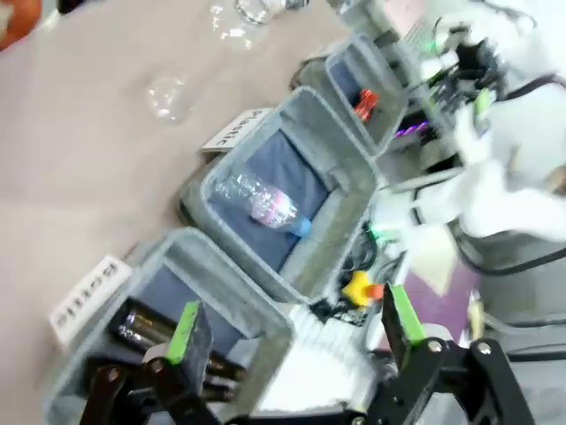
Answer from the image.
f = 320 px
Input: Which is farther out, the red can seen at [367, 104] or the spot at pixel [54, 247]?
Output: red can seen at [367, 104]
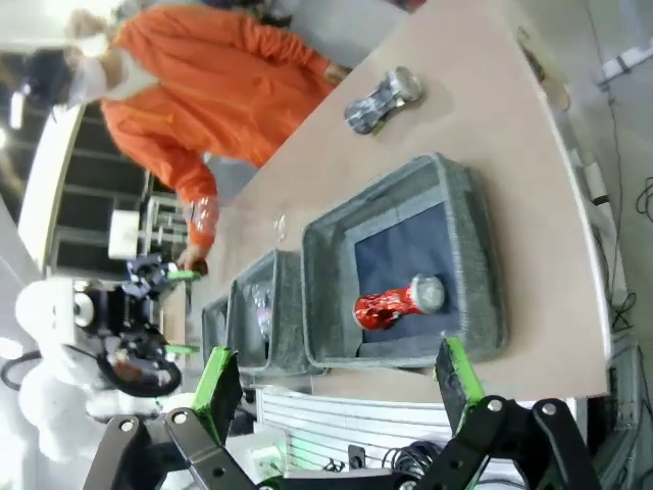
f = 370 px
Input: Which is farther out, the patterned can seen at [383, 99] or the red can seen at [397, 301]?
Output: patterned can
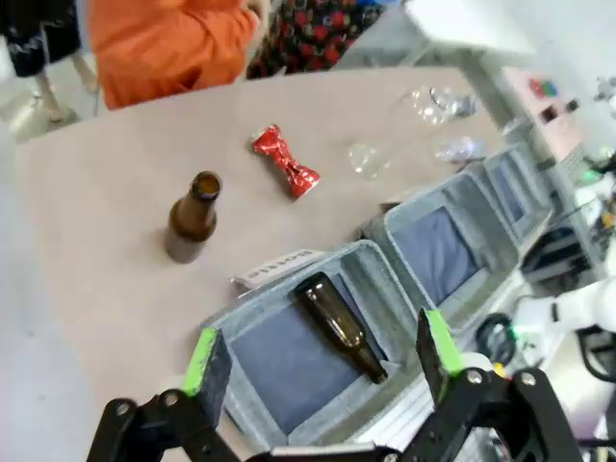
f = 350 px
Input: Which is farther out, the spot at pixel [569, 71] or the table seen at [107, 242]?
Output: spot at pixel [569, 71]
